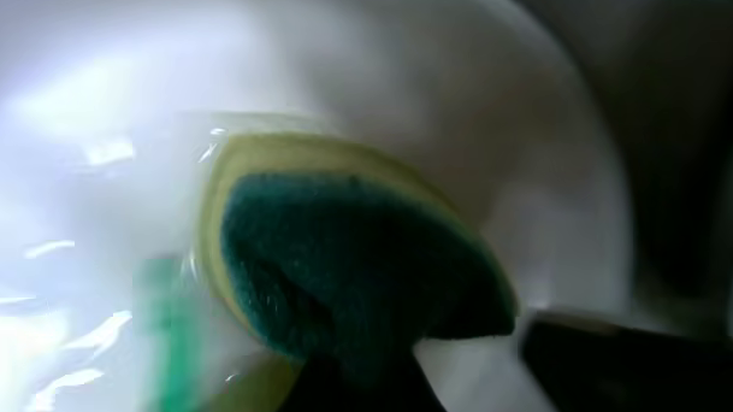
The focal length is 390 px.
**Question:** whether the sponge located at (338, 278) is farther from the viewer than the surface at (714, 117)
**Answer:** no

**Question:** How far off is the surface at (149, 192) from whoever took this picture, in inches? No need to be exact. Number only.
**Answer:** 3

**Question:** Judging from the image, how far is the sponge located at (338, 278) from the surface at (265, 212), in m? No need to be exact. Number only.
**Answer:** 0.02

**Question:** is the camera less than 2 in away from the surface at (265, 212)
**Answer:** no

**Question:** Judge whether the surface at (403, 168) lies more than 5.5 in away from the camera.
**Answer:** no

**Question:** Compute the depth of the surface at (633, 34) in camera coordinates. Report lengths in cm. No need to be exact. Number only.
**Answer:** 11

